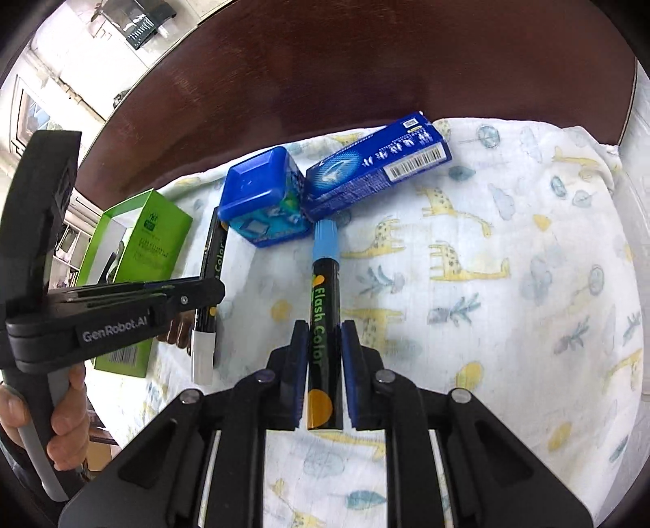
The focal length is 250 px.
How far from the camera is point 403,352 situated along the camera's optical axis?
13.5 centimetres

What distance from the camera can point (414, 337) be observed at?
0.445ft

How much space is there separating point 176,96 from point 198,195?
14.5 cm

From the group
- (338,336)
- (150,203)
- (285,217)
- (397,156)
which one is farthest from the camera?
(150,203)

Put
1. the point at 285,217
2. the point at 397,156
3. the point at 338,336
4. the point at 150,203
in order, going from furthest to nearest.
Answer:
the point at 150,203, the point at 285,217, the point at 397,156, the point at 338,336

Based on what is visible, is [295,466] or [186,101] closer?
[295,466]

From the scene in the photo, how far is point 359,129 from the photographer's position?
18.5cm

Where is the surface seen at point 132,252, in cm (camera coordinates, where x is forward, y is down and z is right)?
(19.9, -1.4, -20.0)

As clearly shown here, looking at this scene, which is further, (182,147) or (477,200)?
(182,147)

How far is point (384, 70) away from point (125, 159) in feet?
1.105

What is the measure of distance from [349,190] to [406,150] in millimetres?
47

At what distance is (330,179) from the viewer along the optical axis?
0.534 feet

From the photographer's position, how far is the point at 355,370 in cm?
8.0

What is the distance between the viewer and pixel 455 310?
0.132m

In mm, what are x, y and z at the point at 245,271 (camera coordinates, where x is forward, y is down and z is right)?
(202, 4, -68)

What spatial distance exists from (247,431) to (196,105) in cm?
24.8

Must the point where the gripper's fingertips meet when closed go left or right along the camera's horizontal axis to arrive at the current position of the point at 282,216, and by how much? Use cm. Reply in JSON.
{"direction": "left", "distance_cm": 3.1}

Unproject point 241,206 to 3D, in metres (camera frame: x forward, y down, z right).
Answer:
(0.154, -0.040, -0.056)

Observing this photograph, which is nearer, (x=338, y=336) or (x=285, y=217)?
(x=338, y=336)

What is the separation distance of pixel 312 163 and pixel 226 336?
168mm

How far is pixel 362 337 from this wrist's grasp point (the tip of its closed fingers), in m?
0.028

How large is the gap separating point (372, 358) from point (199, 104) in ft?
0.794

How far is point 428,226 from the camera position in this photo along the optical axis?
0.158 meters

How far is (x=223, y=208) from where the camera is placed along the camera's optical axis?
0.158 meters

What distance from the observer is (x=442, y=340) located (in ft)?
0.421

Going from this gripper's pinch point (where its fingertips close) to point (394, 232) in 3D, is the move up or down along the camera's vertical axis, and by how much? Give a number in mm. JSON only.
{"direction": "up", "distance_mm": 59}

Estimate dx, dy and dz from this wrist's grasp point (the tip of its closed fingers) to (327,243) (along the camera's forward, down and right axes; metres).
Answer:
(0.022, -0.050, -0.001)
